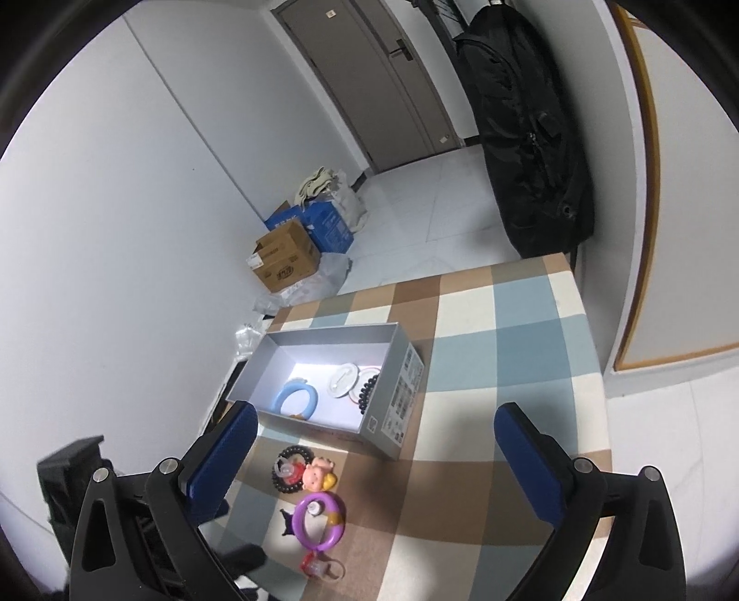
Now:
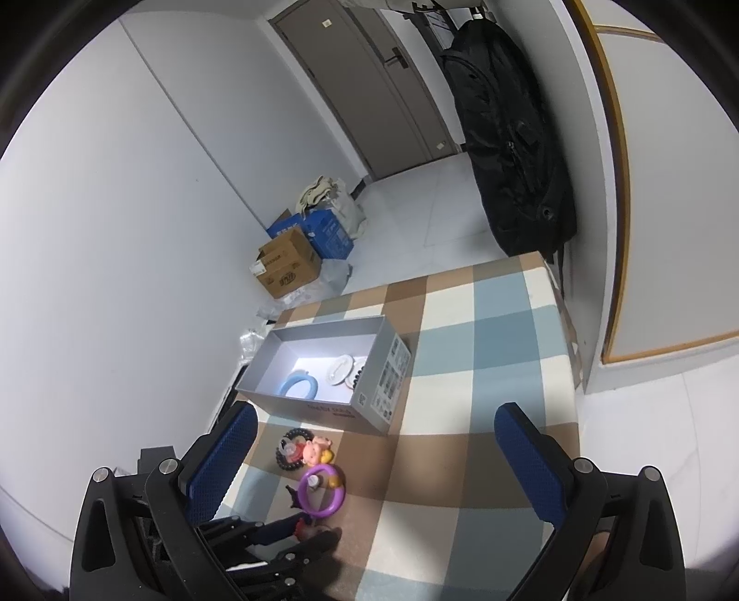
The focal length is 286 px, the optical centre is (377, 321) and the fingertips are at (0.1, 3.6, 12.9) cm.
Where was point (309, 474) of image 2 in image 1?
[309, 500]
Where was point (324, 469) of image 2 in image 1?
[326, 496]
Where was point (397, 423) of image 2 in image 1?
[410, 446]
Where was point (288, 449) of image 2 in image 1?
[285, 470]
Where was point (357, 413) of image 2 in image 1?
[366, 439]
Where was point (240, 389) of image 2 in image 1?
[230, 400]
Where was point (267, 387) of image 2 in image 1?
[261, 397]
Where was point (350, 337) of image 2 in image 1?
[355, 345]
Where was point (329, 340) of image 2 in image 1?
[331, 347]
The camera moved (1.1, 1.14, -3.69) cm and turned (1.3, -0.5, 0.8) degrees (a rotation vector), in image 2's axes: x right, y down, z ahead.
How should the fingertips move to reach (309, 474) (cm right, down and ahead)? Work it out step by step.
In image 1: (309, 500)
Lens distortion: too large to triangulate
Estimated depth ≈ 23.2 cm
Right of the camera ≈ -6.3 cm
Down from the camera ≈ 14.2 cm
From the fingertips = (right, down, depth) - fingertips = (-6.3, 14.2, 23.2) - (0.1, 3.6, 12.9) = (-6.4, 10.6, 10.3) cm
Between the fingers? no
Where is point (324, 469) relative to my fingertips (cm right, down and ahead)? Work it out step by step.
In image 1: (326, 496)
Lens distortion: too large to triangulate
Estimated depth ≈ 22.6 cm
Right of the camera ≈ -4.7 cm
Down from the camera ≈ 13.1 cm
From the fingertips = (right, down, depth) - fingertips = (-4.7, 13.1, 22.6) - (0.1, 3.6, 12.9) = (-4.8, 9.5, 9.7) cm
Between the fingers? no
